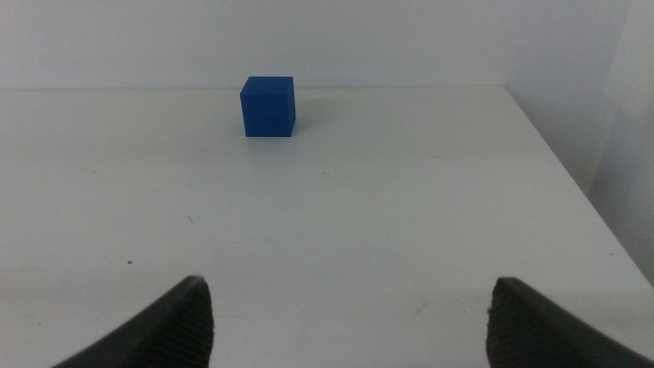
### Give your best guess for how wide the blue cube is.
5.7 cm

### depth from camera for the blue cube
48.9 cm

